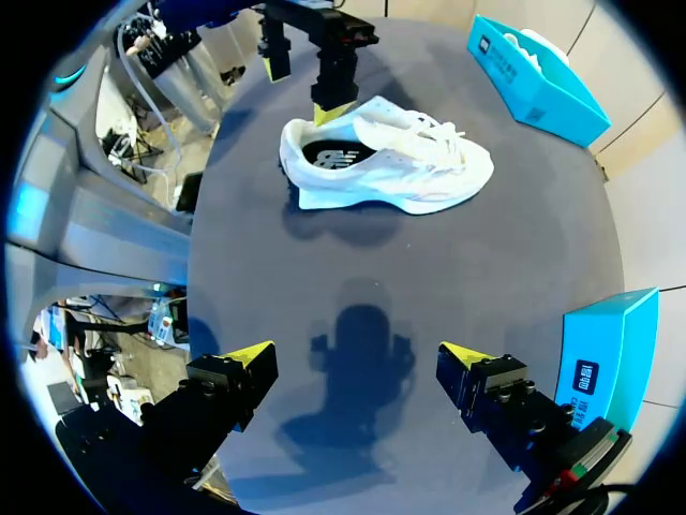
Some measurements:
Input: Let me know the depth of the spot at (x=229, y=226).
Output: 312 mm
Input: What is the range offset of the spot at (x=500, y=97) behind the spot at (x=311, y=320)?
Output: 55 mm
Input: Estimate how far from the lens the spot at (x=522, y=351) is.
Output: 262 mm
Input: Camera distance of the spot at (x=443, y=237)?
Output: 295 mm
Input: Is the separation between the spot at (x=271, y=406) and the camera under 500 mm?
Output: yes
Input: How far is the spot at (x=321, y=314) from me, looking through this camera?
Output: 287 mm
